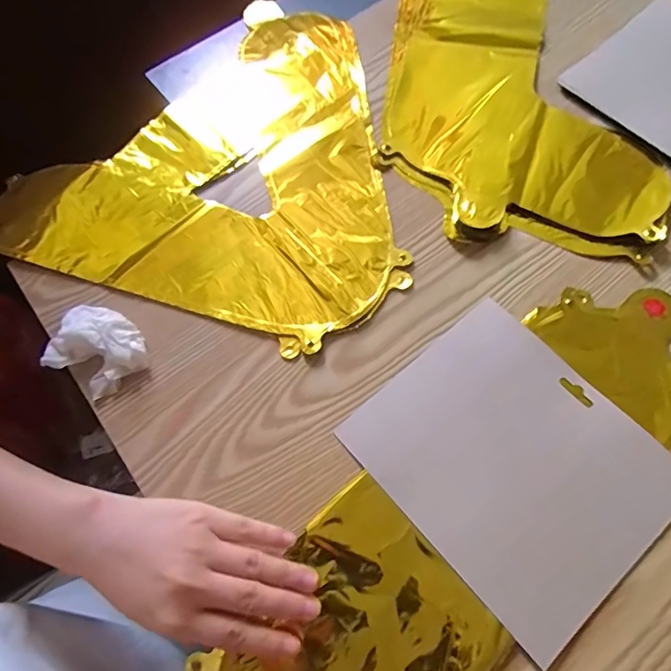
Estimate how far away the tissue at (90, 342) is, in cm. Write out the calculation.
Opposite edges: (65, 314), (145, 368)
Physical size ≈ 7.5 cm
Size in the image = √((145 − 65)² + (368 − 314)²) = 97 px
Focal length ≈ 500 px
Depth = focal length × physical size / size in the image = 500 × 7.5 / 97 = 38.7 cm
